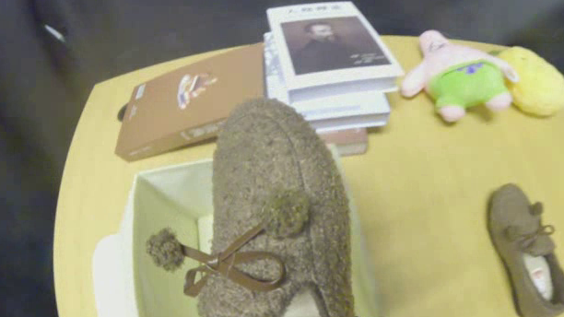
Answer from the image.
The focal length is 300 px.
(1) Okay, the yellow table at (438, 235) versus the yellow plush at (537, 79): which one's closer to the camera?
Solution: The yellow table
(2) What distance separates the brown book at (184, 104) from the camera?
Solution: Approximately 0.475 m
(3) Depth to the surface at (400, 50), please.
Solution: Approximately 0.616 m
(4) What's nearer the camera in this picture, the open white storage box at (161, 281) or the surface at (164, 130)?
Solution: The open white storage box at (161, 281)
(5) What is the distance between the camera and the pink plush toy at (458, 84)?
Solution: Approximately 0.425 m
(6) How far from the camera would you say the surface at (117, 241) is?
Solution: Approximately 0.432 m
